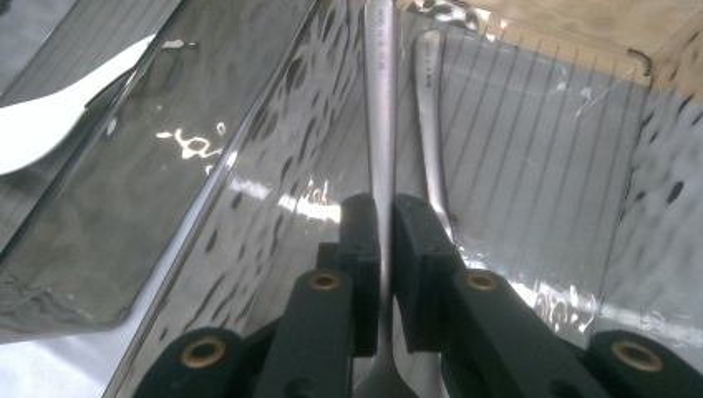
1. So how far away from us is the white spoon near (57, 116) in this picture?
The depth is 7.7 in.
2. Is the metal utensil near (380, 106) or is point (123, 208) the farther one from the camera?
Point (123, 208), by depth.
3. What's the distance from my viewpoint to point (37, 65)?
It's 8.8 in away.
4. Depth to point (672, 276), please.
Estimated at 5.1 in.
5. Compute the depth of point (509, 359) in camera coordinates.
Roughly 1.9 in.
